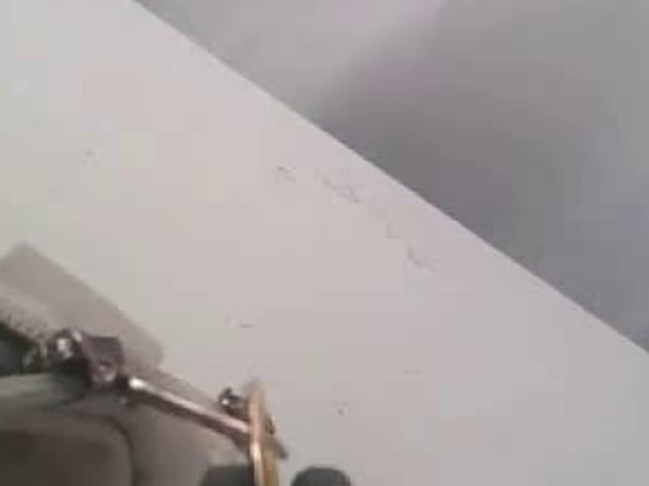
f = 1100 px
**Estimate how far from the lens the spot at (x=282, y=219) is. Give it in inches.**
approximately 19.2in

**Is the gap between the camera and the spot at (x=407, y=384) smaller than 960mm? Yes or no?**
yes

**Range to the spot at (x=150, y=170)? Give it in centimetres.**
approximately 47.8cm

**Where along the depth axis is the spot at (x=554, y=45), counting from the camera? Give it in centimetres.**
approximately 51.6cm

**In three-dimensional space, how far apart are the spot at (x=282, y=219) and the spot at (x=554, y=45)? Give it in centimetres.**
approximately 15.0cm

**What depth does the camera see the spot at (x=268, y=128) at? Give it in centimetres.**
approximately 52.6cm

